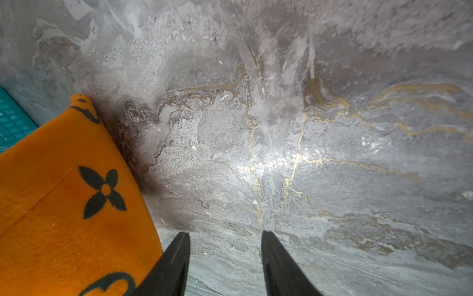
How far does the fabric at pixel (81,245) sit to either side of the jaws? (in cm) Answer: 14.7 cm left
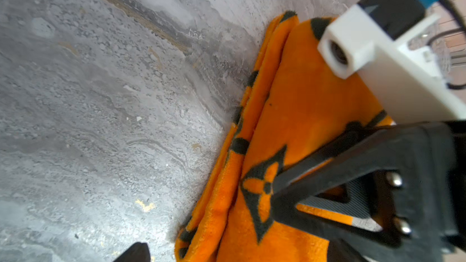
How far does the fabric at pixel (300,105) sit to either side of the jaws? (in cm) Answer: 4.4 cm right
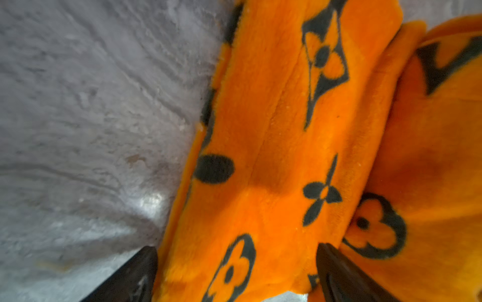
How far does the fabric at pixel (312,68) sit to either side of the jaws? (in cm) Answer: 4.4 cm right
